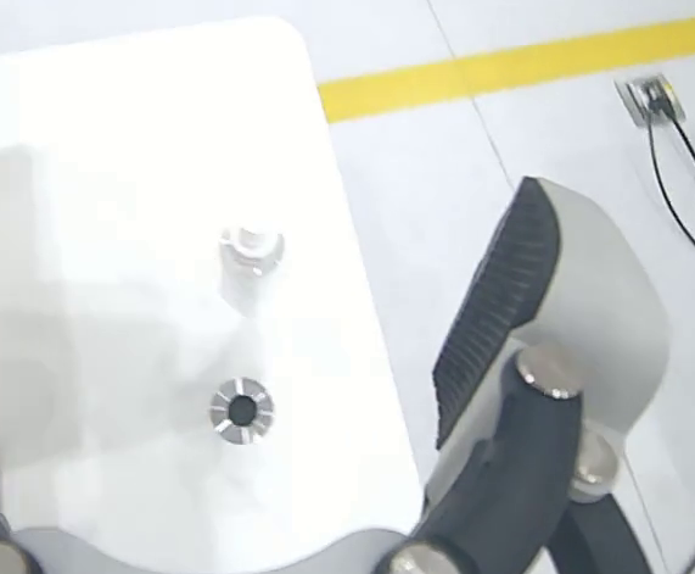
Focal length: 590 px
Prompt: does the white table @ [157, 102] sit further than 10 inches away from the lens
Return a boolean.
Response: true

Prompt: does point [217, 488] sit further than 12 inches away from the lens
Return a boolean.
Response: true

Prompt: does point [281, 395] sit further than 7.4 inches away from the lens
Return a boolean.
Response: true

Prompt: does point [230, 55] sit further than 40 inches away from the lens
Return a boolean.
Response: false

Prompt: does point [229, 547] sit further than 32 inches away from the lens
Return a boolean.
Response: false

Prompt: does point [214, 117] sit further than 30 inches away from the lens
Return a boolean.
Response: false

